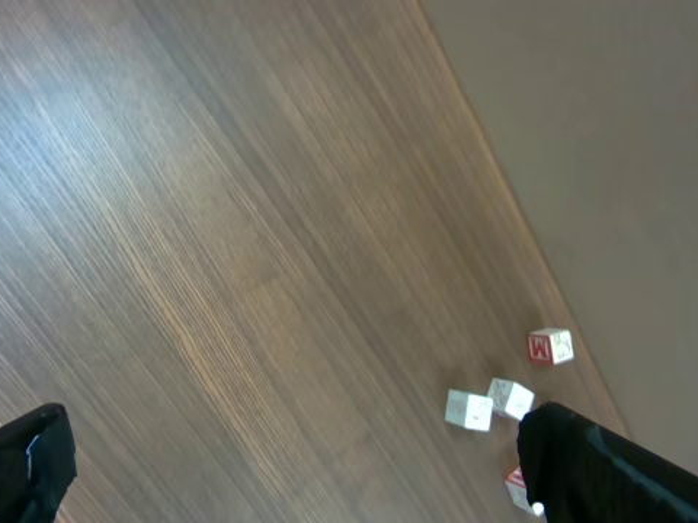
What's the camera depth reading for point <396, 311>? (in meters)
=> 0.450 m
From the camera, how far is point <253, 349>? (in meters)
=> 0.380 m
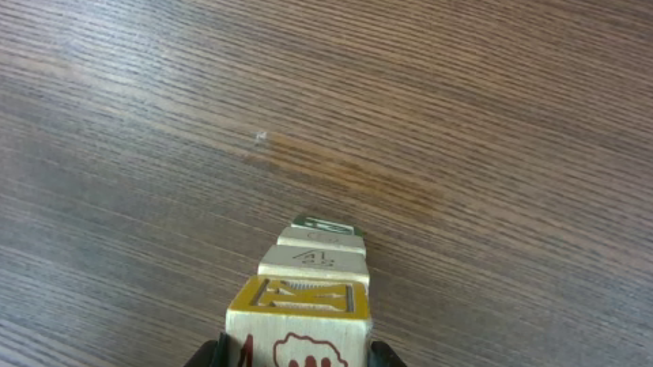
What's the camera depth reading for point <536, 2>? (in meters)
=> 0.201 m
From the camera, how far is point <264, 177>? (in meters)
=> 0.208 m
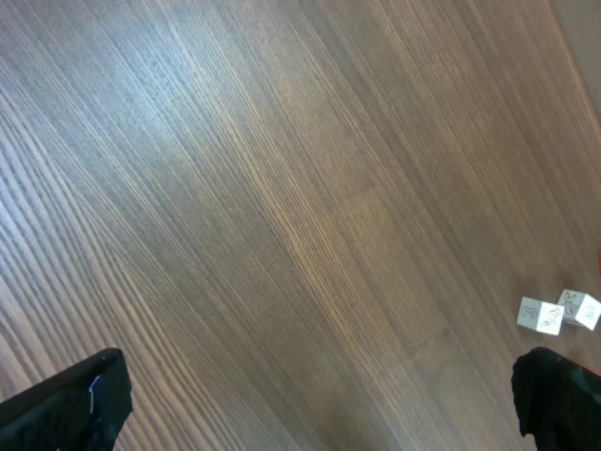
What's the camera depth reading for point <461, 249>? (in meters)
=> 0.403 m
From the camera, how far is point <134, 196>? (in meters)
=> 0.334 m
